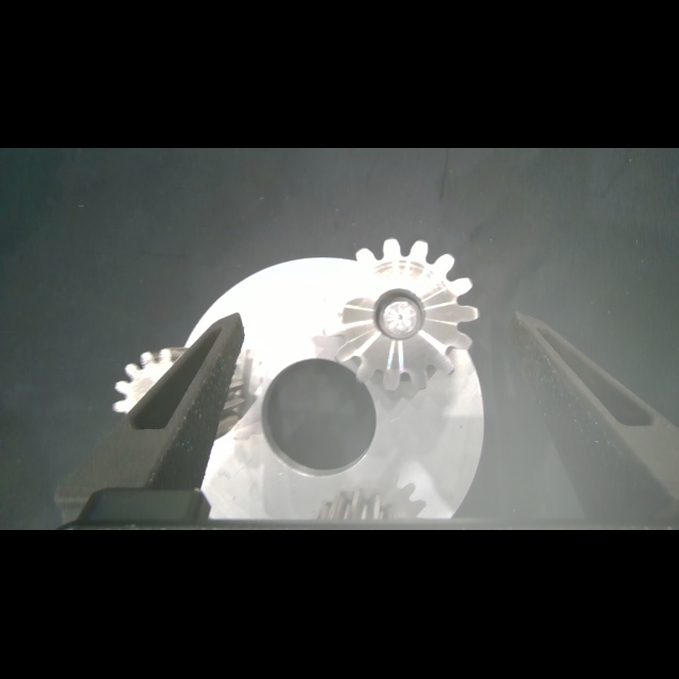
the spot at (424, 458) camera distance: 141 mm
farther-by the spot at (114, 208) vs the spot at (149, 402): 87 mm
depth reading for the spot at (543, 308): 143 mm
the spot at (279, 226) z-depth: 158 mm
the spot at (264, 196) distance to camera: 159 mm
